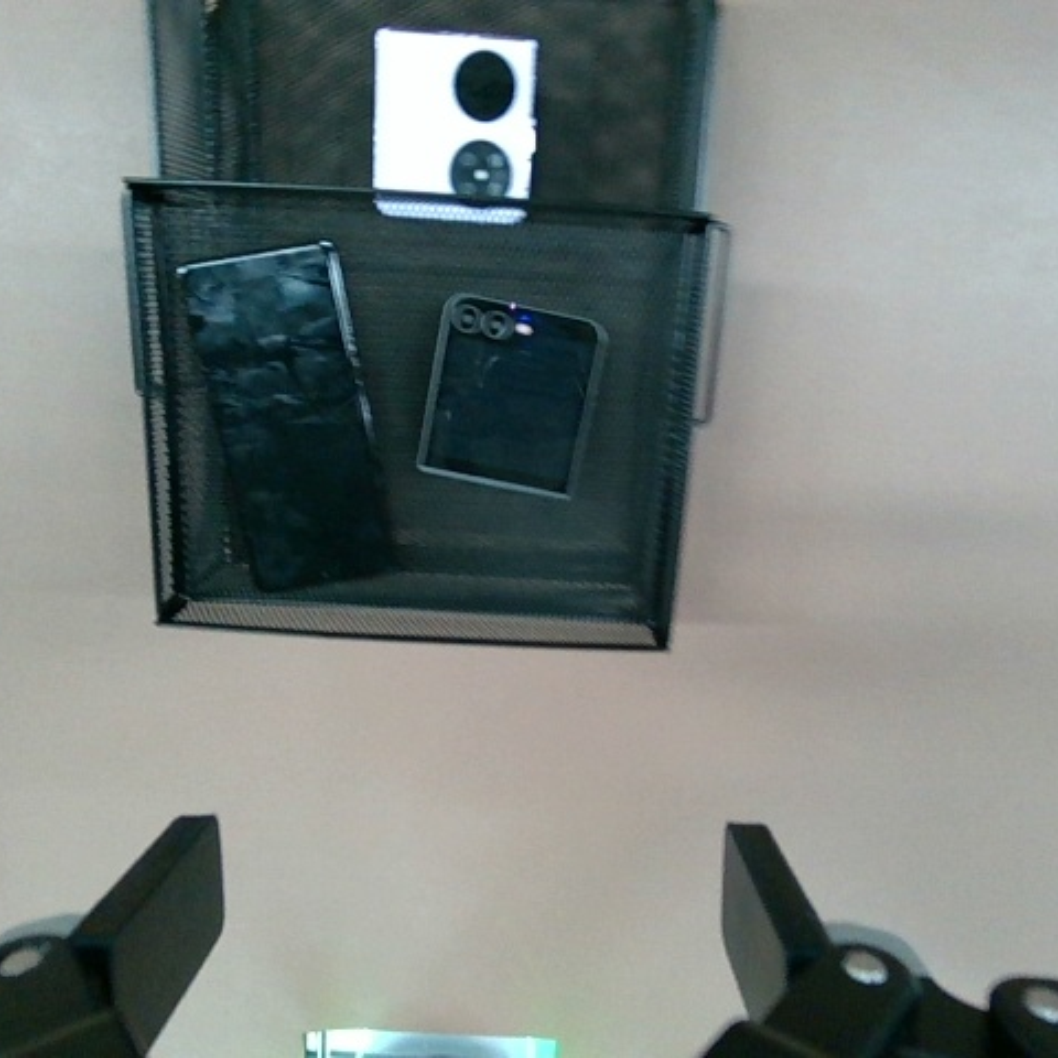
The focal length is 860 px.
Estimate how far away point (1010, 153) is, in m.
0.495
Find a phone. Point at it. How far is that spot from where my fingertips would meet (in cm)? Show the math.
Where the fingertips would meet: pixel (480, 843), depth ≈ 16.4 cm
Phone: pixel (270, 314), depth ≈ 38.9 cm
Forward = object depth - fingertip depth = 38.9 - 16.4 = 22.5 cm
Right of the fingertips ≈ -11.1 cm
Down from the fingertips ≈ -16.0 cm
Straight-line distance = sqrt(forward^2 + right^2 + down^2) = sqrt(22.5^2 + (-11.1)^2 + (-16.0)^2) = 29.8 cm
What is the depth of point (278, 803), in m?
0.604
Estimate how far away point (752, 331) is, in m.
0.521
